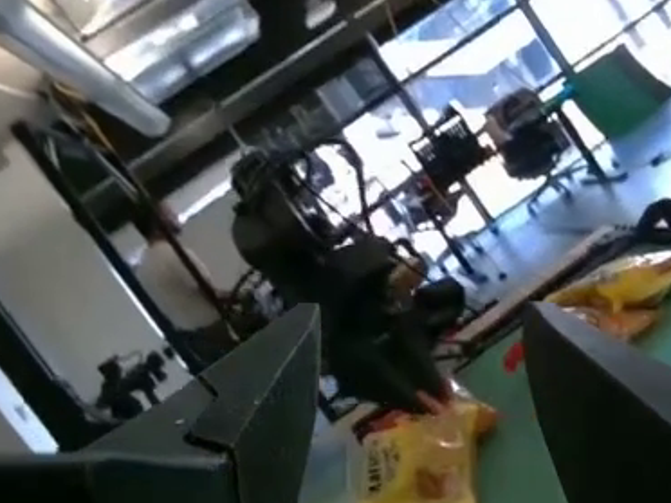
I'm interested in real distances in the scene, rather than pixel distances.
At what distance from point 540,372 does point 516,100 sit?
5.11m

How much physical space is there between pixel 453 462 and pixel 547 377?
506 mm

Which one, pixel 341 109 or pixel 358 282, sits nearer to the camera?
pixel 358 282

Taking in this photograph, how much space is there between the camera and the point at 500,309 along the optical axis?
3.154ft

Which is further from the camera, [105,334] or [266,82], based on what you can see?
[266,82]

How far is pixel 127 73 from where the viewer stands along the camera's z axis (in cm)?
414.3

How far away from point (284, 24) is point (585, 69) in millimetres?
2537

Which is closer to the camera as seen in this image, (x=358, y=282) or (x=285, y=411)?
(x=285, y=411)

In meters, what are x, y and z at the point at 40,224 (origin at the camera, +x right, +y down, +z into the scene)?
(-1.891, -0.177, 3.950)

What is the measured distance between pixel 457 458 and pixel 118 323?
12.237 ft

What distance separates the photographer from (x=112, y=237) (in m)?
3.07

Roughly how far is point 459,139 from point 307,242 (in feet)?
14.91

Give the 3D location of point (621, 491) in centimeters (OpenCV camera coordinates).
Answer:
(3.7, 3.1, 7.3)

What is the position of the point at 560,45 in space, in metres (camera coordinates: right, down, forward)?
(1.898, -1.738, 4.811)

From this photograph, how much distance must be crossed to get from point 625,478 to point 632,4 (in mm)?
5731

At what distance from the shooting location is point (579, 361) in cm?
8.3

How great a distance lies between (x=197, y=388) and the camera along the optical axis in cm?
7.3

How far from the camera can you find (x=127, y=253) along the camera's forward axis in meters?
3.15

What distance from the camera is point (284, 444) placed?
8.0 cm

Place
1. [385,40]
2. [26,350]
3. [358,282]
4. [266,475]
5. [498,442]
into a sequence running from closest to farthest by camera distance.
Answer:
1. [266,475]
2. [358,282]
3. [498,442]
4. [26,350]
5. [385,40]

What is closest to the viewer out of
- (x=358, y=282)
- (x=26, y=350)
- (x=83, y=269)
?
(x=358, y=282)

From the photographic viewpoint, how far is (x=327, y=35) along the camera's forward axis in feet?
15.64

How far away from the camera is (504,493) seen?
518 millimetres
